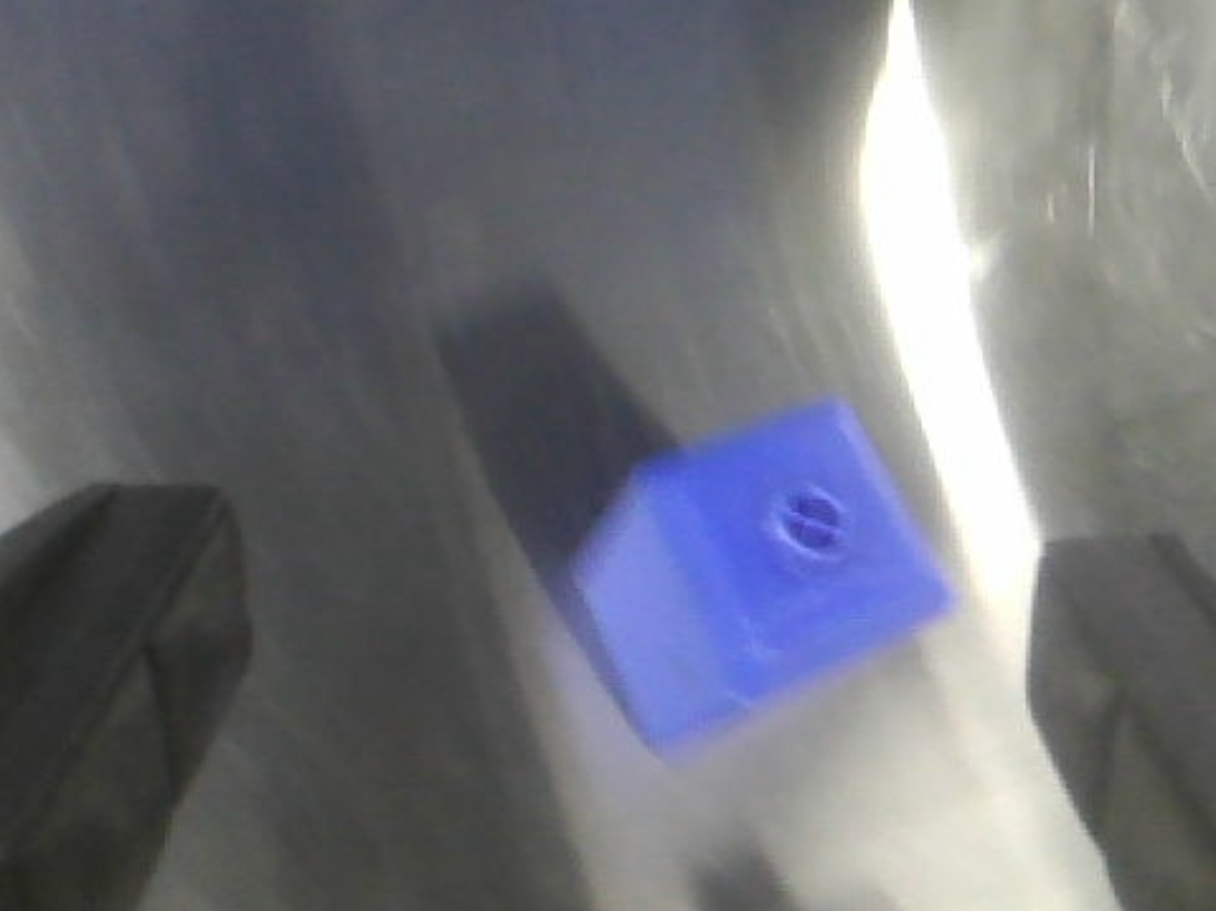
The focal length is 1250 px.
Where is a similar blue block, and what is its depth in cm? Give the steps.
Pixel: (757, 557)
Opposite edges: (690, 447), (804, 682)
Apparent size = sqrt((804 - 690)**2 + (682 - 447)**2) = 261 px
Physical size ~ 4.4 cm
Depth = focal length * physical size / apparent size = 1250 * 4.4 / 261 = 21.1 cm
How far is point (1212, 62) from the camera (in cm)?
39.1
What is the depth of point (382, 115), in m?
0.322
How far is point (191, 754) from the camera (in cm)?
10.3
